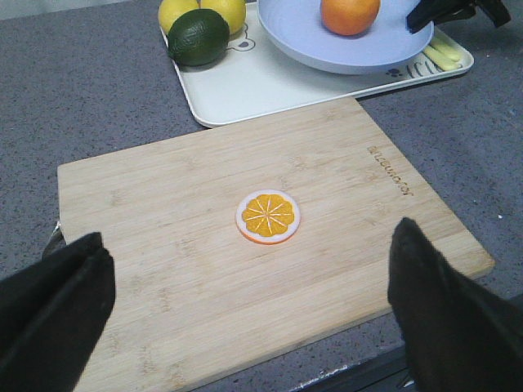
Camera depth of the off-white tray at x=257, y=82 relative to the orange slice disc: farther.
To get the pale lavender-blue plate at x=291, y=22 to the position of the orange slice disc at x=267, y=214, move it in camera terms 0.035 m to the left, 0.245 m down and 0.200 m back.
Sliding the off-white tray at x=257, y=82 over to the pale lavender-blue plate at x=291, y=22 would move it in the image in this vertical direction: up.
